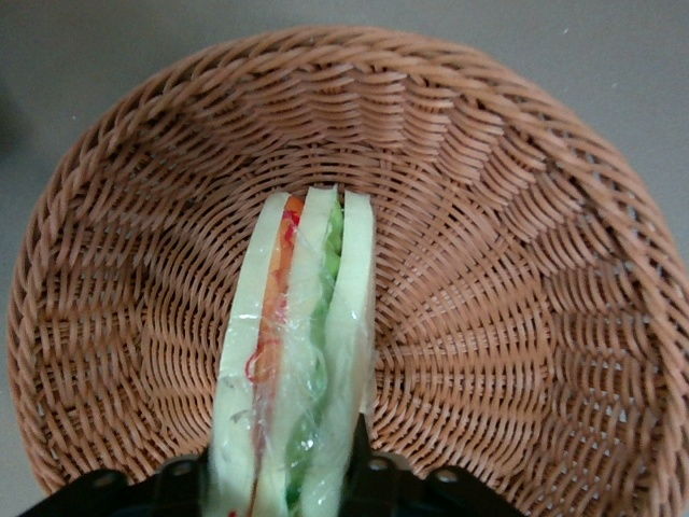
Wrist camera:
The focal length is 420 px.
Compared with the spot at (x=646, y=135), the spot at (x=2, y=344) is farther from the lens by 55 millimetres.
Along the camera's viewing axis, the sandwich at (x=296, y=357) is 129 millimetres out.
The image puts the spot at (x=120, y=125) at a depth of 166 millimetres.
Of the spot at (x=130, y=212) and the spot at (x=629, y=253), the one nearer the lens is the spot at (x=629, y=253).
